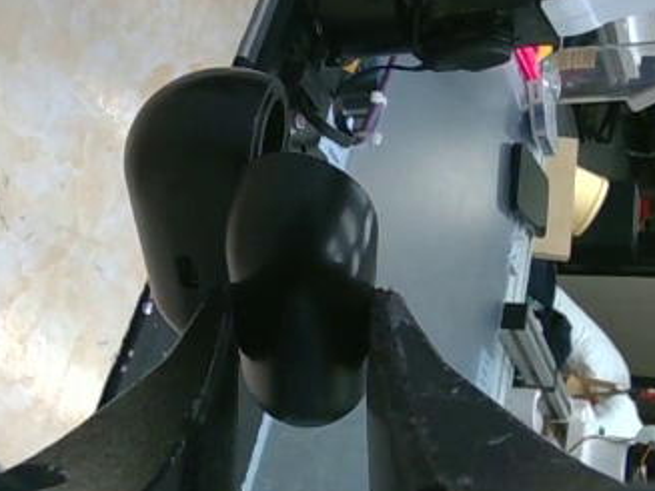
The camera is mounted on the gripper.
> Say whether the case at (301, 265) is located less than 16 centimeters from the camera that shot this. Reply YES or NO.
YES
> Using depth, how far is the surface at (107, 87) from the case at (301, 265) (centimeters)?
The distance is about 26.7 centimeters.
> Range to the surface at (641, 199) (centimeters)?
That's 439.8 centimeters.
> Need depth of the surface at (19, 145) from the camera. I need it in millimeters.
Estimated at 322 millimeters.
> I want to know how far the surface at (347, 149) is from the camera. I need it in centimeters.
The surface at (347, 149) sits about 57.4 centimeters away.
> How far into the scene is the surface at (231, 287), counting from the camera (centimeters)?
13.4 centimeters or so.
